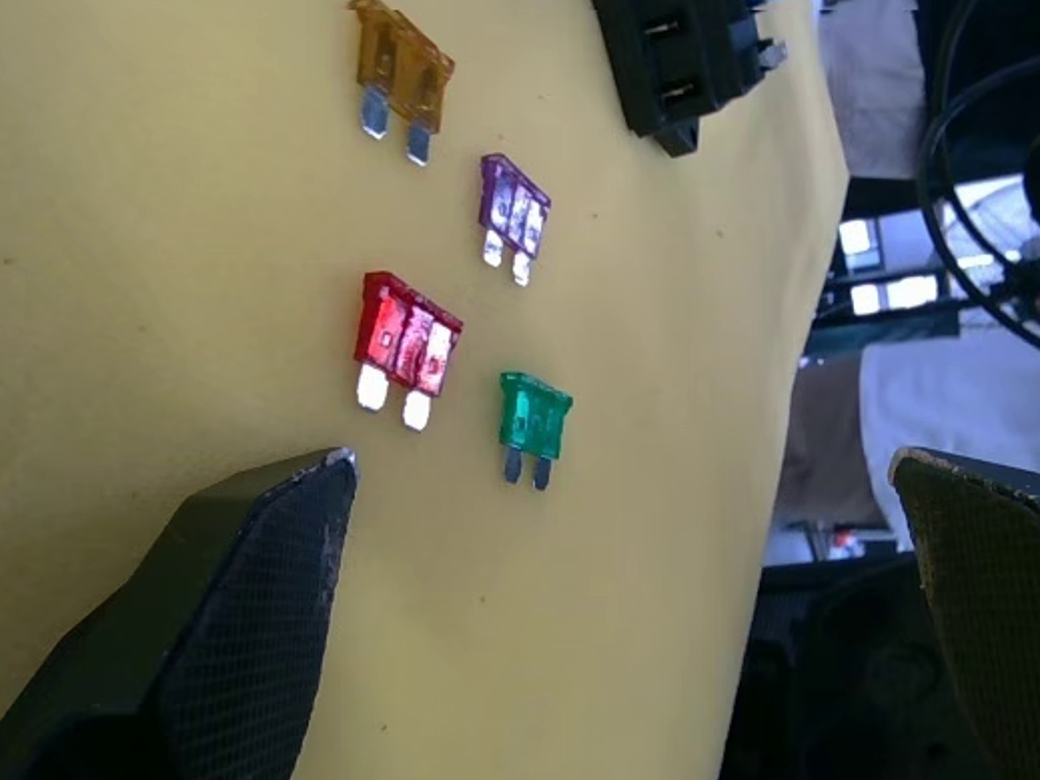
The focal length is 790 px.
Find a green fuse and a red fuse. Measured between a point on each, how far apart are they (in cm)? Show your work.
Green fuse: pixel (538, 410), depth ≈ 14.6 cm
Red fuse: pixel (409, 335), depth ≈ 11.8 cm
Difference across the image ≈ 2.2 cm
Depth difference = 14.6 - 11.8 = 2.8 cm
Straight-line distance = sqrt(difference across the image^2 + depth difference^2) = sqrt(2.2^2 + 2.8^2) = 3.6 cm
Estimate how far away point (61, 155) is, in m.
0.079
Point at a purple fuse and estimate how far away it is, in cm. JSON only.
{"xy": [515, 205], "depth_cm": 15.0}
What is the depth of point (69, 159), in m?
0.079
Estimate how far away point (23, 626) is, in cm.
7.2
